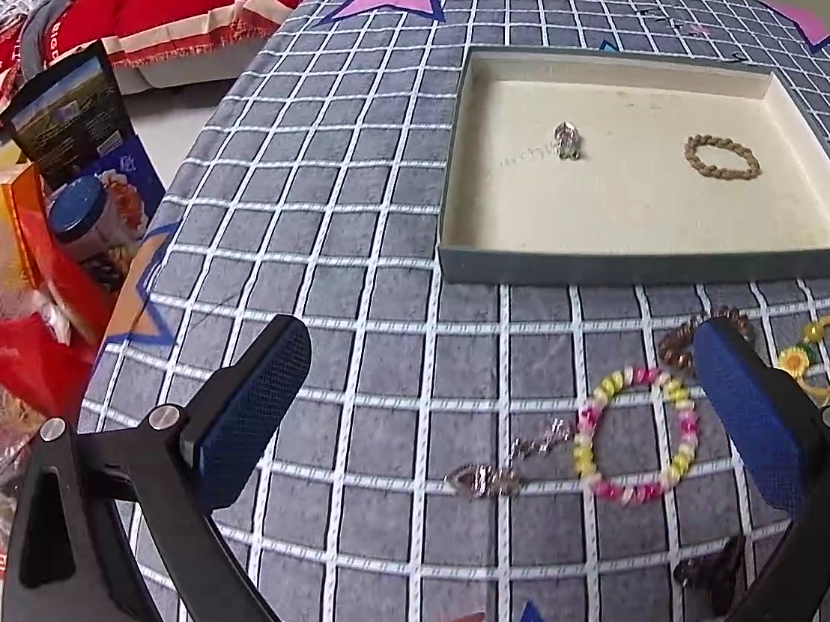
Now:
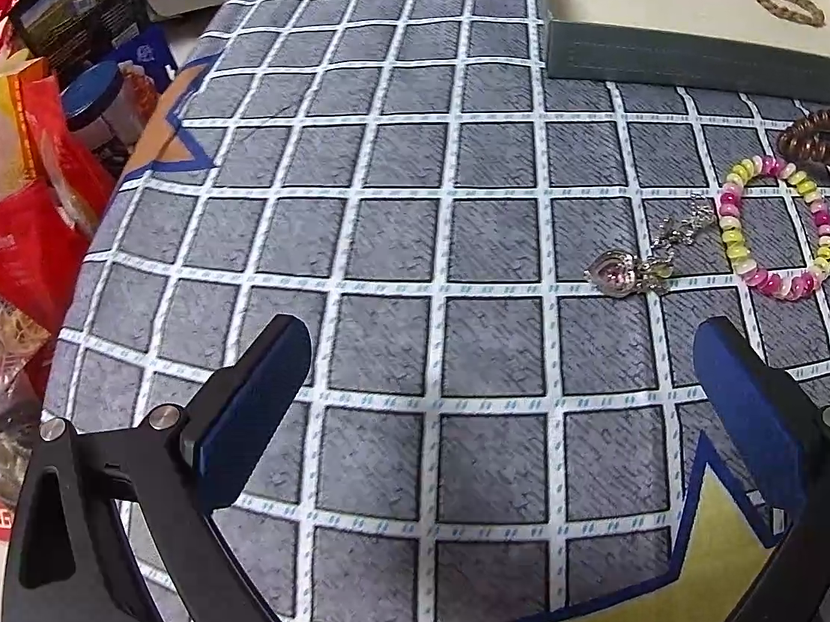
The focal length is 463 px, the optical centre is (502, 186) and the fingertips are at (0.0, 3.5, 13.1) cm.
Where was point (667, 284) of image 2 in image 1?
[518, 487]
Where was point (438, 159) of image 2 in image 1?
[345, 365]
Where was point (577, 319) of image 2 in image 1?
[439, 510]
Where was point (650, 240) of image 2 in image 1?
[509, 450]
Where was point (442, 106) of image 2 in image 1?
[352, 312]
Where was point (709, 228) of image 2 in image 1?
[564, 442]
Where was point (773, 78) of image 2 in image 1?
[669, 275]
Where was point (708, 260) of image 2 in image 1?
[559, 468]
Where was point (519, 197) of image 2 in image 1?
[404, 407]
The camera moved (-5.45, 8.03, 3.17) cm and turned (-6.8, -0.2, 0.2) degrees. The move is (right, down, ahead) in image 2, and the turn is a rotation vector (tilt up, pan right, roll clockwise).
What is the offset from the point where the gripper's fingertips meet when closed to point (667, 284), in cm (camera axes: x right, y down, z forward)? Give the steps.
Match in image 1: (518, 487)
Lens distortion: noticeable, but triangulation still works here
Corrected for the turn = (518, 487) rotated by (6.8, 0.2, -0.2) degrees = (519, 414)
Parallax in x = 519 - 667 = -148 px
Pixels from centre = 519 - 502 = 17 px
Depth = (focal length × move right - pixels from centre × move ahead) / parallax = (463 × (-5.45) - 17 × 3.17) / (-148) = (-2523.35 - 53.89) / (-148) = -2577.24 / (-148) = 17.4 cm
Right of the camera ≈ 6.6 cm
Down from the camera ≈ 3.9 cm
From the fingertips = (right, down, depth) - fingertips = (6.6, 3.9, 17.4) - (0.0, 3.5, 13.1) = (6.6, 0.4, 4.3) cm
Between the fingers? no
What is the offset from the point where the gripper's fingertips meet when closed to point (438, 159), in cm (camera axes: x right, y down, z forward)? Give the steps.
Match in image 1: (345, 365)
Lens distortion: too large to triangulate
Estimated depth ≈ 20.1 cm
Right of the camera = (x - centre x) × depth / focal length = (438 - 502) × 20.1 / 463 = -2.8 cm
Down from the camera = (y - centre y) × depth / focal length = (159 - 186) × 20.1 / 463 = -1.2 cm
From the fingertips = (right, down, depth) - fingertips = (-2.8, -1.2, 20.1) - (0.0, 3.5, 13.1) = (-2.8, -4.7, 7.0) cm
Between the fingers? no
